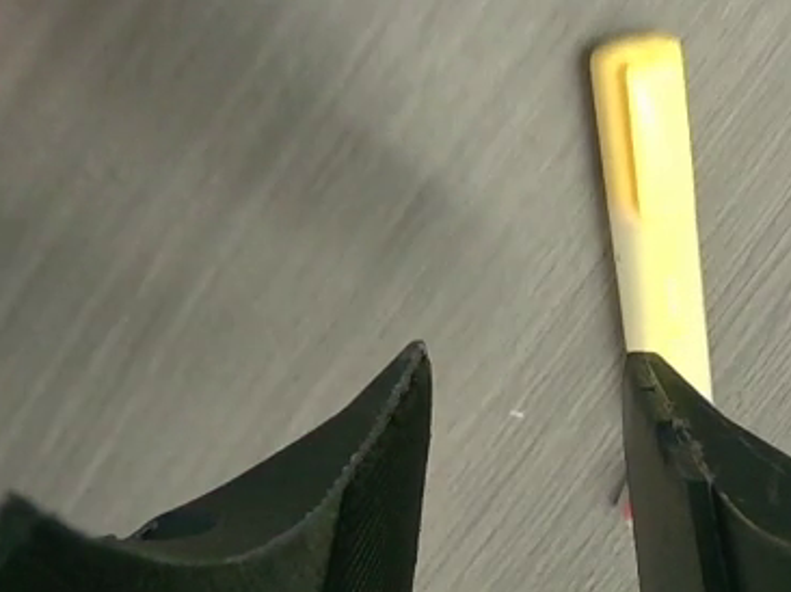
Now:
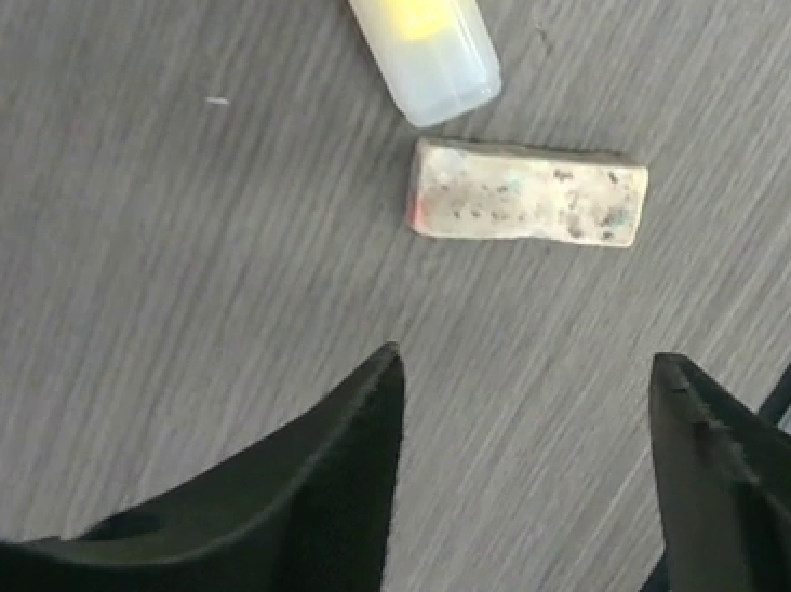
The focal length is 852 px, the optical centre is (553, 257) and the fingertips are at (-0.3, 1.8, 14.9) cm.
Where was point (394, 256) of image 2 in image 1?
[598, 534]
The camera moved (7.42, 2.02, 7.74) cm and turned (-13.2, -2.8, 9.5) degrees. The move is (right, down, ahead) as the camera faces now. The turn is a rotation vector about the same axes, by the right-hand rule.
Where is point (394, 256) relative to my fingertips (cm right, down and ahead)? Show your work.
Match in image 1: (598, 534)
Lens distortion: small
Without the rotation = (598, 534) rotated by (13.2, 2.8, -9.5) degrees = (664, 316)
Shift in x = 664 - 394 = 270 px
Pixels from centre = 664 - 553 = 111 px
Depth = (focal length · move right - pixels from centre · move ahead) / shift = (852 · 7.42 - 111 · 7.74) / 270 = (6321.84 - 859.14) / 270 = 5462.7 / 270 = 20.2 cm
Right of the camera = (x - centre x) · depth / focal length = (394 - 553) · 20.2 / 852 = -3.8 cm
Down from the camera = (y - centre y) · depth / focal length = (256 - 257) · 20.2 / 852 = 0.0 cm
From the fingertips = (right, down, depth) - fingertips = (-3.8, 0.0, 20.2) - (-0.3, 1.8, 14.9) = (-3.5, -1.8, 5.3) cm
Between the fingers? no
